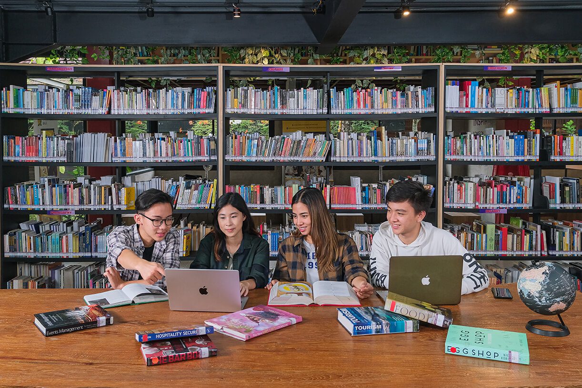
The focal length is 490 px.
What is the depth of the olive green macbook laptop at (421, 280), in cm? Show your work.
Edge pixels: (388, 278), (462, 278)
Physical size ≈ 34.7 cm
Size in pixels = 462 − 388 = 74 px
Distance = focal length × physical size ÷ size in pixels = 490 × 34.7 ÷ 74 = 229.8 cm
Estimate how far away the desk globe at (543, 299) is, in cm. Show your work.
Edge pixels: (546, 261), (546, 336)
Physical size ≈ 29.7 cm
Size in pixels = 336 − 261 = 75 px
Distance = focal length × physical size ÷ size in pixels = 490 × 29.7 ÷ 75 = 194.0 cm
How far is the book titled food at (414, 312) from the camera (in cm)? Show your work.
Edge pixels: (384, 300), (452, 320)
Physical size ≈ 29.9 cm
Size in pixels = √((452 − 384)² + (320 − 300)²) = 71 px
Distance = focal length × physical size ÷ size in pixels = 490 × 29.9 ÷ 71 = 206.4 cm
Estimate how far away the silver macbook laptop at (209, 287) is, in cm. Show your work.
Edge pixels: (167, 289), (240, 291)
Physical size ≈ 32.7 cm
Size in pixels = √((240 − 167)² + (291 − 289)²) = 73 px
Distance = focal length × physical size ÷ size in pixels = 490 × 32.7 ÷ 73 = 219.5 cm
